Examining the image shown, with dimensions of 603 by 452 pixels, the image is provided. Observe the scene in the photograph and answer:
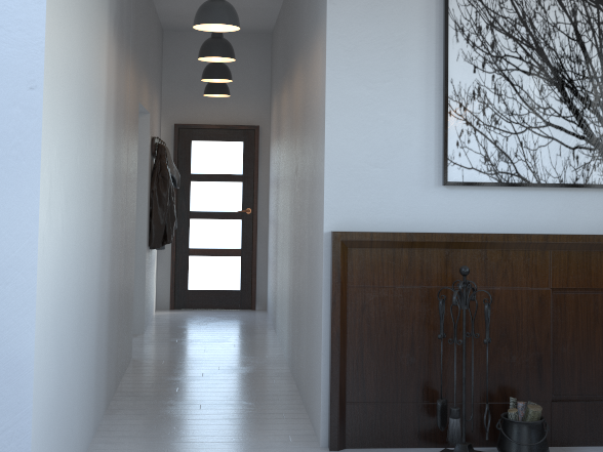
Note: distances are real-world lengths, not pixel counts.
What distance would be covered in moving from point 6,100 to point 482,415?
10.7 feet

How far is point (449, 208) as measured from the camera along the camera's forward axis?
5316 mm

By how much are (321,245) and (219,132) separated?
18.7 feet

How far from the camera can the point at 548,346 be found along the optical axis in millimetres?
5368

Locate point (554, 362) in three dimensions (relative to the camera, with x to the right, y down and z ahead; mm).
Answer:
(1475, 789, 5424)

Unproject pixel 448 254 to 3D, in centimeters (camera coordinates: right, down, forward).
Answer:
(85, 16, 529)

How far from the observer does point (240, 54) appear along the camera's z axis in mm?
10812

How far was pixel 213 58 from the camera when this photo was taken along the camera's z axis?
7.11 m

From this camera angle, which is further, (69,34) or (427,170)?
(427,170)

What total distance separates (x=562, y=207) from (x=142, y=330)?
495 centimetres

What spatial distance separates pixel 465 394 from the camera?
5108 mm

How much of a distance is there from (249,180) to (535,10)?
5984mm

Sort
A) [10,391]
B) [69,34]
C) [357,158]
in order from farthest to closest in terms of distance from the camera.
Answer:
[357,158] > [69,34] > [10,391]

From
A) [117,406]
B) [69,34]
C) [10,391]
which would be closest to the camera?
[10,391]

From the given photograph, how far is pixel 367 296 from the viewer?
17.2 feet

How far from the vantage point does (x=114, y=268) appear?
622cm

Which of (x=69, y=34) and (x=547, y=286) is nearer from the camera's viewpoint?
(x=69, y=34)

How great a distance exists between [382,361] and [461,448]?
0.63 meters

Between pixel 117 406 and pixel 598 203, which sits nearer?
pixel 598 203

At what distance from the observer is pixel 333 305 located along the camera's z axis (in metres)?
5.20

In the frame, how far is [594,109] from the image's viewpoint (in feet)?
17.5

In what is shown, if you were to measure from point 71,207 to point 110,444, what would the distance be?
165 cm

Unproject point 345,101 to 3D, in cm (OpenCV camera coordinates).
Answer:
(25, -72, 523)
